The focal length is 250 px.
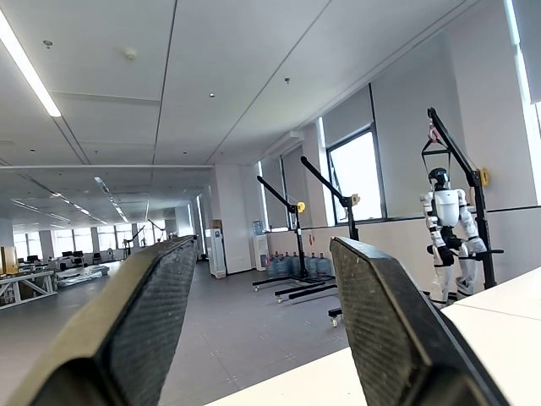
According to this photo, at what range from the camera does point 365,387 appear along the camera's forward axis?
0.075m

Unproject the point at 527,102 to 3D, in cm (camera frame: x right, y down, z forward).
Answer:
(190.2, -88.0, 187.4)

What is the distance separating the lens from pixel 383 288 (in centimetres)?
6.5

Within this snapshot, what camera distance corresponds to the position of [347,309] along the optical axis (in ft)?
0.285

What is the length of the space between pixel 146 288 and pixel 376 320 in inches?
2.34

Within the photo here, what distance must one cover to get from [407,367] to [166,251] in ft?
0.226

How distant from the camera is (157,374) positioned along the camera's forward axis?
0.239 feet

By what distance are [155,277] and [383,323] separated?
0.060 metres

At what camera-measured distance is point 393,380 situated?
64 millimetres

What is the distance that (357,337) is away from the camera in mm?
78

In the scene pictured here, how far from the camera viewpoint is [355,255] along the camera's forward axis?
0.078 m

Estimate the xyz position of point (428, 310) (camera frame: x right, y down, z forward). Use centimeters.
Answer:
(3.8, 2.1, 6.1)

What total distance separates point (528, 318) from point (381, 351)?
0.805 m

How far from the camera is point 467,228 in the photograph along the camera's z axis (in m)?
1.836

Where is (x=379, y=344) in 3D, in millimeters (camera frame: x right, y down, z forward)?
(29, 32, 67)

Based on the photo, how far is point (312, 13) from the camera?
2.028 m
